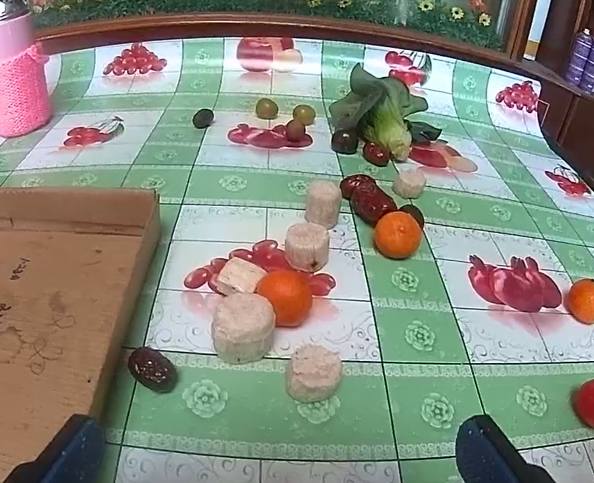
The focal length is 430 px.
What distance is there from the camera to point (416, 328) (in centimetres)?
25.2

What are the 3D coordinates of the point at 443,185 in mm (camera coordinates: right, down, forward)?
(144, -57, 399)

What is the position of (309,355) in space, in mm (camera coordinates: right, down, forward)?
(6, 56, 205)

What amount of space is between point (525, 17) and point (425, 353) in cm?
140.2

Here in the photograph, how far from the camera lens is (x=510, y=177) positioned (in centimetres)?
44.7

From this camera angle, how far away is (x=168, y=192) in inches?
13.37

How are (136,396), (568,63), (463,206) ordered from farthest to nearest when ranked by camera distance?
(568,63), (463,206), (136,396)

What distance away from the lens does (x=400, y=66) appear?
0.557m

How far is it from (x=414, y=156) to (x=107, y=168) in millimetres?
310

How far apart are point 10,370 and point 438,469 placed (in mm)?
235

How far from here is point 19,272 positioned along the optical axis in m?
0.248

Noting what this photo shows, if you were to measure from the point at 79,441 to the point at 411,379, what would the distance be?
0.184m

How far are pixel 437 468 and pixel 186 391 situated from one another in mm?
134

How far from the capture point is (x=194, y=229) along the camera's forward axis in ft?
0.996

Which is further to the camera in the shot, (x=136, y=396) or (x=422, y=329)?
(x=422, y=329)

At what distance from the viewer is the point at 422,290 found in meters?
0.280

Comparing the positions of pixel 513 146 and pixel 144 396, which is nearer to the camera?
pixel 144 396

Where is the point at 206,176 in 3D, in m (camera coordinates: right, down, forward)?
(-0.077, -0.057, 0.361)

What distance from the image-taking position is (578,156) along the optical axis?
128.2 centimetres

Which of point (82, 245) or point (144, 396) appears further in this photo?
point (82, 245)

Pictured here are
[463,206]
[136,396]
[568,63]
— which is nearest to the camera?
[136,396]

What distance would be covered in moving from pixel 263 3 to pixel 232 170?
3.316ft

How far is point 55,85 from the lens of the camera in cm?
53.1
